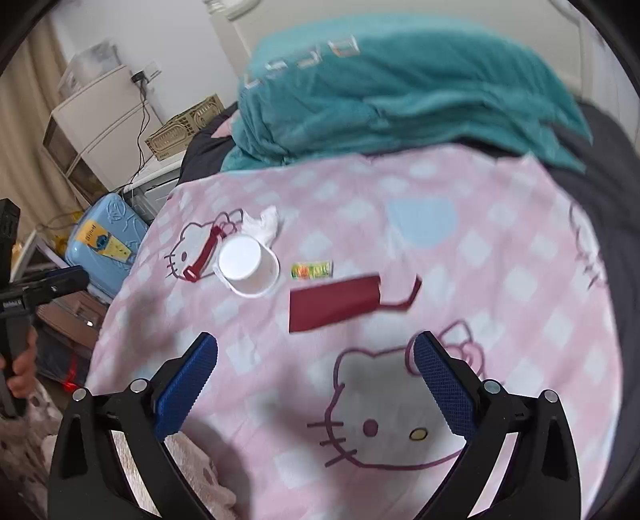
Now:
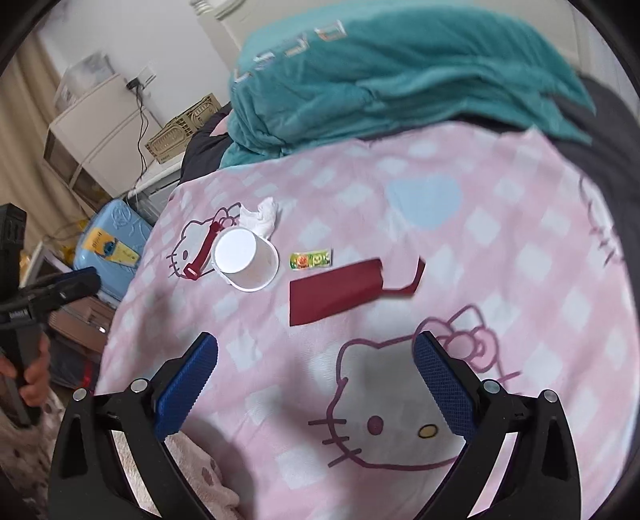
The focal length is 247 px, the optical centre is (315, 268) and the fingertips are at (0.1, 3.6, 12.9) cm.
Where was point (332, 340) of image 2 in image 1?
[330, 348]
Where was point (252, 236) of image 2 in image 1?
[257, 244]
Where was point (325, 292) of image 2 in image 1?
[325, 302]
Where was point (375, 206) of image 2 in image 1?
[375, 223]
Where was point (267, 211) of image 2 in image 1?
[270, 220]
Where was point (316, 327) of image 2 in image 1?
[315, 335]
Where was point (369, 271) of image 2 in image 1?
[367, 285]
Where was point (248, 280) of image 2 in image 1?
[250, 286]
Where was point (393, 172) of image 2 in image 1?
[394, 191]
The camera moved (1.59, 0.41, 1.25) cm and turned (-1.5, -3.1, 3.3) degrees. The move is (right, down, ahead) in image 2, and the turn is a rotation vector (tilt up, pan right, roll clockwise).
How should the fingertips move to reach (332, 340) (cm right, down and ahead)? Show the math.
Match in image 1: (330, 348)
Lens distortion: small
Corrected for the turn = (330, 348) rotated by (1.5, 3.1, -3.3) degrees = (348, 340)
Parallax in x = 348 - 332 = 16 px
Pixels from centre = 348 - 315 = 33 px
Depth = (focal length · move right - pixels from centre · move ahead) / parallax = (247 · 1.59 - 33 · 1.25) / 16 = (392.73 - 41.25) / 16 = 351.48 / 16 = 22.0 cm
Right of the camera ≈ 1.5 cm
Down from the camera ≈ 6.7 cm
Offset = (right, down, depth) - fingertips = (1.5, 6.7, 22.0) - (0.1, 3.6, 12.9) = (1.4, 3.1, 9.1) cm
Between the fingers? no
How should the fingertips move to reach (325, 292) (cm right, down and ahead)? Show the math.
Match in image 1: (325, 302)
Lens distortion: small
Corrected for the turn = (325, 302) rotated by (1.5, 3.1, -3.3) degrees = (340, 295)
Parallax in x = 340 - 325 = 15 px
Pixels from centre = 340 - 315 = 25 px
Depth = (focal length · move right - pixels from centre · move ahead) / parallax = (247 · 1.59 - 25 · 1.25) / 15 = (392.73 - 31.25) / 15 = 361.48 / 15 = 24.1 cm
Right of the camera = (x - centre x) · depth / focal length = (325 - 315) · 24.1 / 247 = 1.0 cm
Down from the camera = (y - centre y) · depth / focal length = (292 - 268) · 24.1 / 247 = 2.3 cm
Offset = (right, down, depth) - fingertips = (1.0, 2.3, 24.1) - (0.1, 3.6, 12.9) = (0.9, -1.3, 11.2) cm
Between the fingers? no
